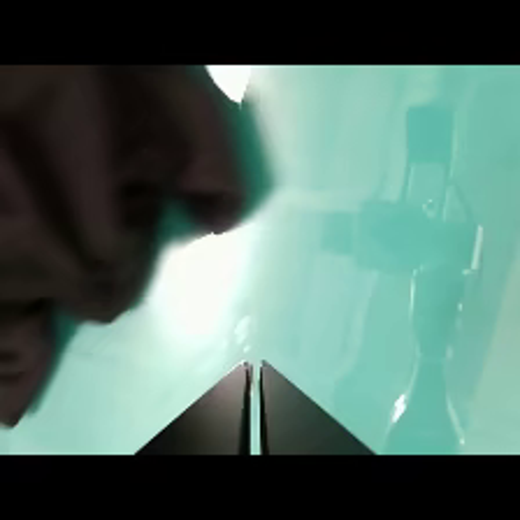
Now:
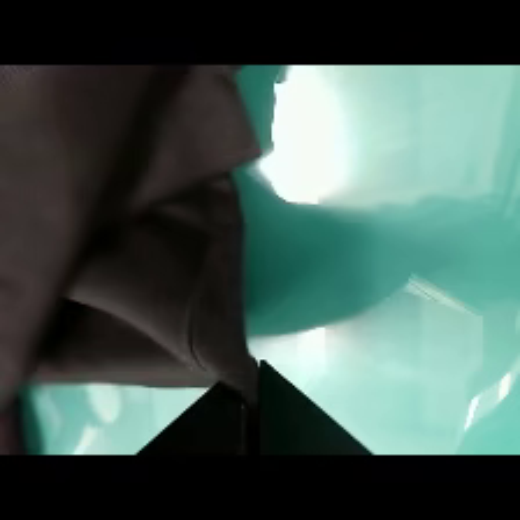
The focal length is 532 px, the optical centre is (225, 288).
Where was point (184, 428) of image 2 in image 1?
on the gripper
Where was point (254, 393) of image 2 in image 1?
on the gripper
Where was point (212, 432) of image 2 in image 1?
on the gripper
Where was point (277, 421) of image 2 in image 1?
on the gripper
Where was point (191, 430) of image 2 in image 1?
on the gripper
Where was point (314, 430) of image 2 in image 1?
on the gripper
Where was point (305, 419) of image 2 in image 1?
on the gripper
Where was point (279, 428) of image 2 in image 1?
on the gripper
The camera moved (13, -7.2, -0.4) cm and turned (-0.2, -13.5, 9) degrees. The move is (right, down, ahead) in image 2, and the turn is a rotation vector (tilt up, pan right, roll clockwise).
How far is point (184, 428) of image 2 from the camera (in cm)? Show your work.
Same point in image 1: it moves with the camera, so can't triangulate
Depth by eye: about 11.9 cm
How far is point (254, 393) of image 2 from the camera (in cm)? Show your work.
Same point in image 1: it moves with the camera, so can't triangulate
Depth by eye: about 13.6 cm
